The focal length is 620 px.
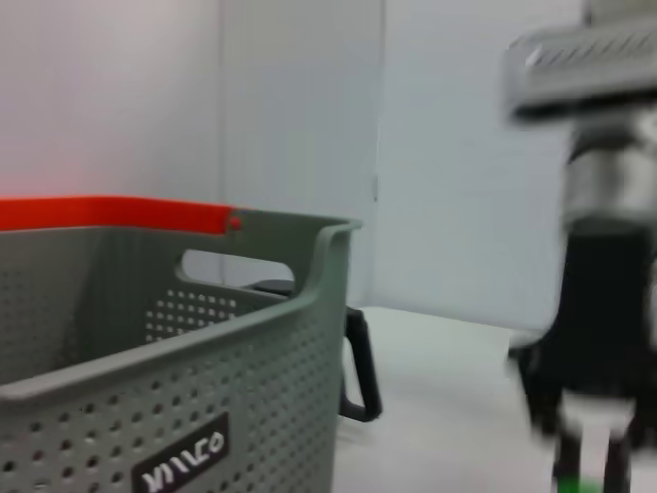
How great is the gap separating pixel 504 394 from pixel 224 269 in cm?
32.4

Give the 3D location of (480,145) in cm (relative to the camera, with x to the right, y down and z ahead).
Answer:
(22.7, -15.1, 89.8)

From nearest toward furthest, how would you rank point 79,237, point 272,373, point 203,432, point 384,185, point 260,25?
1. point 203,432
2. point 272,373
3. point 79,237
4. point 260,25
5. point 384,185

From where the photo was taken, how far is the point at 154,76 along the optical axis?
22.73 inches

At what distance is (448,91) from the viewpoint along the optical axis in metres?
0.912

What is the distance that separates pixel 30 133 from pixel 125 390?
318 mm

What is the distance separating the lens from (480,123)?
35.19 inches

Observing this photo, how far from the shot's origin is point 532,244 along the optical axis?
88.0 centimetres

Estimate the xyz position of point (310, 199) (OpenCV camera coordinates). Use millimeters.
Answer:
(-16, -68, 827)

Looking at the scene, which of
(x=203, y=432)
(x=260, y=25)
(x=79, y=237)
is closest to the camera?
(x=203, y=432)

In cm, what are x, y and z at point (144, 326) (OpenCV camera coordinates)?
(-14.6, 6.2, 51.6)

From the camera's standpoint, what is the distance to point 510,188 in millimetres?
885

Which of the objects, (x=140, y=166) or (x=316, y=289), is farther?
(x=140, y=166)

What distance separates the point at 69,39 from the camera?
49.9 centimetres

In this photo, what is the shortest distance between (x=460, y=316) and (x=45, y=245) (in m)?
0.637

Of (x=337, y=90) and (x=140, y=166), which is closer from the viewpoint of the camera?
(x=140, y=166)

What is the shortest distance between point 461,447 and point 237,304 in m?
0.223

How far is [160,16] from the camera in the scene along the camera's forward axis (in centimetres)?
57.6

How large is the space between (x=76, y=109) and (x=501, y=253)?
61.4 centimetres

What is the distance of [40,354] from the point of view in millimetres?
480

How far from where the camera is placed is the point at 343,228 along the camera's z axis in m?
0.361

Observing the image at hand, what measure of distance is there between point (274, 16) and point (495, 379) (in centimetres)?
47.8

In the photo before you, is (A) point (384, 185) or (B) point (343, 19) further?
(A) point (384, 185)
